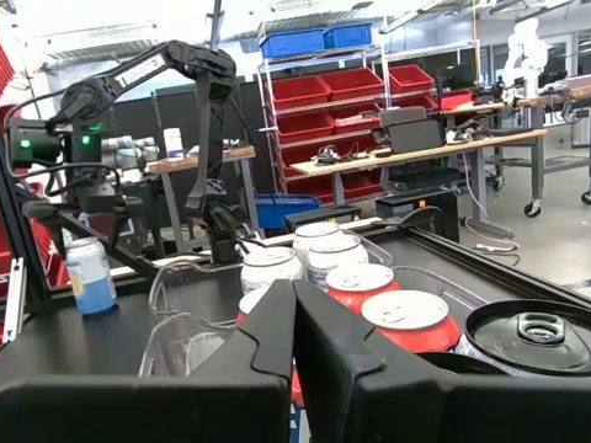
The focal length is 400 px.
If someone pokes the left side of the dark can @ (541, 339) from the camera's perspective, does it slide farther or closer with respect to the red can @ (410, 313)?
farther
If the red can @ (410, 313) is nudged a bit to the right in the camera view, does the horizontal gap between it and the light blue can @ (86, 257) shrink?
no
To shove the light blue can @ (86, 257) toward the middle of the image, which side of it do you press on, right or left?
left
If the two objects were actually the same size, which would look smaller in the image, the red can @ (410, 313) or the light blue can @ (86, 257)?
the light blue can
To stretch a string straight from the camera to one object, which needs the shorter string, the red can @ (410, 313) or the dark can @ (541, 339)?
the dark can
